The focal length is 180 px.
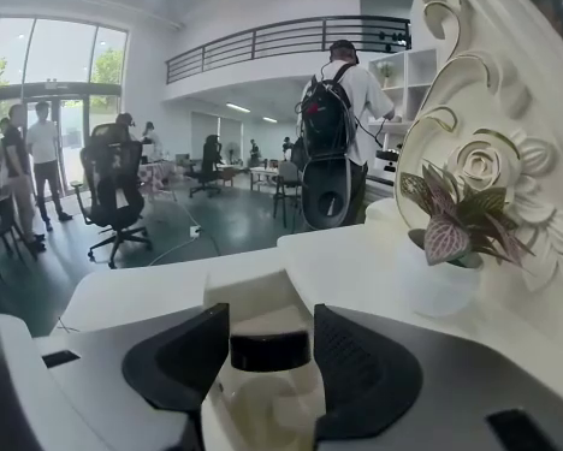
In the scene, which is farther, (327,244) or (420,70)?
(420,70)

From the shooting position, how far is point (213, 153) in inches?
113.81

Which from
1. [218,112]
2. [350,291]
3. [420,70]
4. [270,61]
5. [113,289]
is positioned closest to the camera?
[350,291]

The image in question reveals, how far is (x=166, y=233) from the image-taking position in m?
1.847

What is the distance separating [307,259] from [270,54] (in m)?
3.842

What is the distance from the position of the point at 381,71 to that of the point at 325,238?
192.4 centimetres

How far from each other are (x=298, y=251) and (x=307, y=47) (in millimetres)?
3671

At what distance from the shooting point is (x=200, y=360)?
0.225 ft

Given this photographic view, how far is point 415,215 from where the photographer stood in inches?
6.24

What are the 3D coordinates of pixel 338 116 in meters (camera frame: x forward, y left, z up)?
(0.849, -0.307, 0.578)

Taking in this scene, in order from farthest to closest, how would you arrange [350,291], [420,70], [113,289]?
[420,70], [113,289], [350,291]

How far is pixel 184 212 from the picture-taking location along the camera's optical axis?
7.885ft

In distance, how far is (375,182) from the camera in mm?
1377

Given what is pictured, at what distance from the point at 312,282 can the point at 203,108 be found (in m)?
5.074

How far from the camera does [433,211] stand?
0.095m

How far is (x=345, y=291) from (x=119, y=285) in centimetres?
25.0

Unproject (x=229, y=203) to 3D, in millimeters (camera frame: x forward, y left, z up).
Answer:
(2863, 850, 348)

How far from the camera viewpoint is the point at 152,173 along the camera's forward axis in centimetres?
179.2

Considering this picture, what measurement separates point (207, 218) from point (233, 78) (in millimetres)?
2769

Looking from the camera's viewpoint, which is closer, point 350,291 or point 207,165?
point 350,291

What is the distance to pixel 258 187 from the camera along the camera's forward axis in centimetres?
365.5

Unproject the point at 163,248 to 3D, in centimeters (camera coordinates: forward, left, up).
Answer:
(161.3, 117.5, -23.8)

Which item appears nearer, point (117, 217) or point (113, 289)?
point (113, 289)
